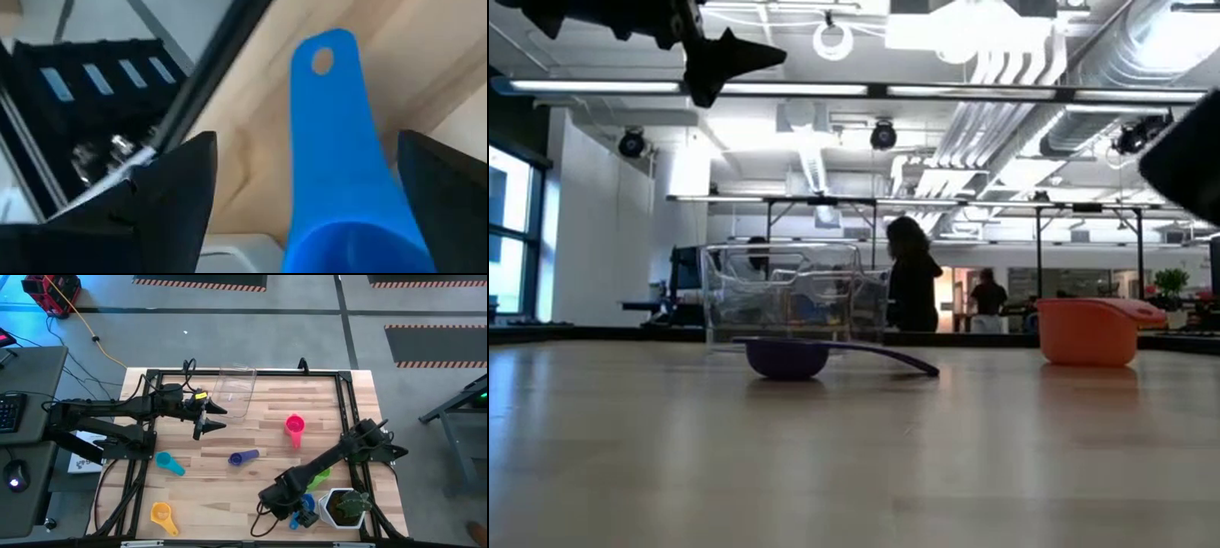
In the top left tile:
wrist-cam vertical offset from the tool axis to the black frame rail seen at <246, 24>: 1.4 cm up
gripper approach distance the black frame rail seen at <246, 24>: 10.3 cm
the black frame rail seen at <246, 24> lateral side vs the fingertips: left
